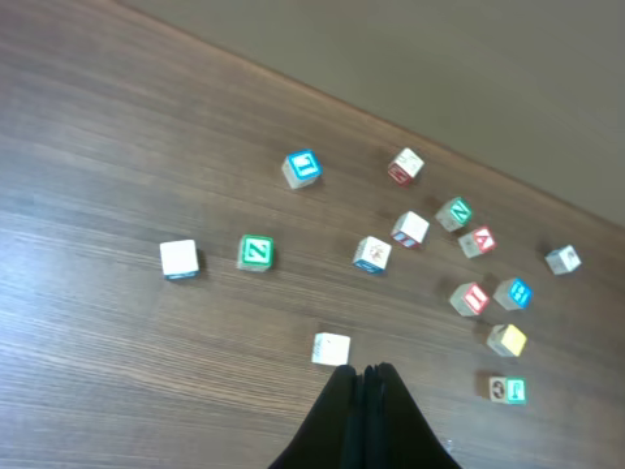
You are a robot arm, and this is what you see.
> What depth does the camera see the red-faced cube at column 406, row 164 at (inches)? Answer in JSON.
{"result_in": 21.0}
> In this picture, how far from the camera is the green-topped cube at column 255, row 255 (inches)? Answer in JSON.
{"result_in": 16.8}
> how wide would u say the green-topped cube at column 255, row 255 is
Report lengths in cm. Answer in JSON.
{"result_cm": 3.5}
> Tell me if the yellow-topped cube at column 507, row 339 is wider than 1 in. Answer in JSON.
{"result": true}
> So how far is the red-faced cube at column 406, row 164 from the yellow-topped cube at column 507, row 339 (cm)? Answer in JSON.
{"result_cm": 24.9}
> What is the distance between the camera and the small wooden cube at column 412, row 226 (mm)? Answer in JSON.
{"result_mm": 512}
